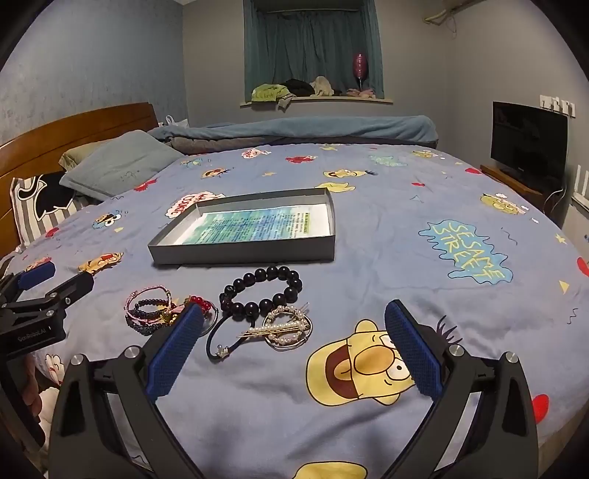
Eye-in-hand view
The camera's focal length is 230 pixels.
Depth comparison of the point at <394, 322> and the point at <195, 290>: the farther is the point at <195, 290>.
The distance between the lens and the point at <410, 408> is 12.3 cm.
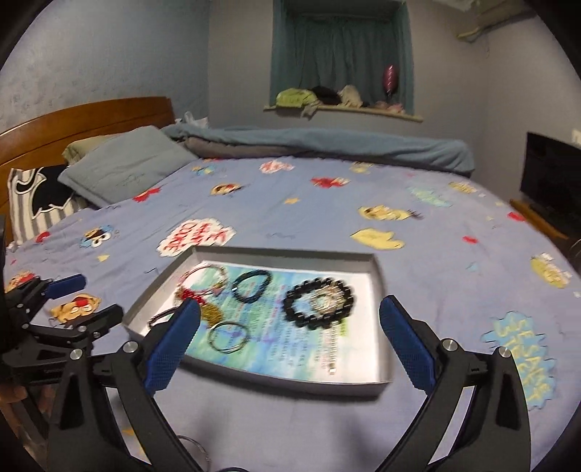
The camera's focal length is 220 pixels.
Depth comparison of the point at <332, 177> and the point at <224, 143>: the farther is the point at <224, 143>.
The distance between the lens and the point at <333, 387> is 14.9 cm.
